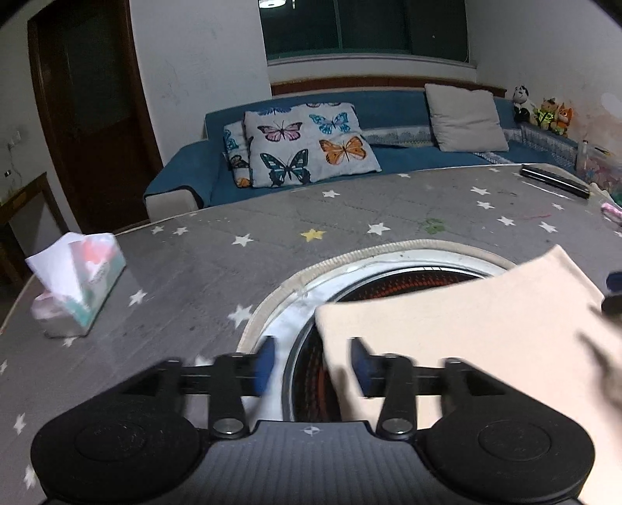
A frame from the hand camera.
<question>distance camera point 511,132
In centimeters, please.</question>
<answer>Point 511,132 sits about 160.1 centimeters away.</answer>
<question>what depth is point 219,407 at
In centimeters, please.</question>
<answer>7.0 centimeters from the camera.</answer>
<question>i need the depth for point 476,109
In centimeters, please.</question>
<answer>I'd estimate 145.5 centimeters.</answer>
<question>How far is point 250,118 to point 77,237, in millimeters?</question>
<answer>The distance is about 1280 millimeters.</answer>
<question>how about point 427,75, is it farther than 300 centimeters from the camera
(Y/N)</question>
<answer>N</answer>
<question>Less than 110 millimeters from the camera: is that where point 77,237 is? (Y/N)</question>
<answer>N</answer>
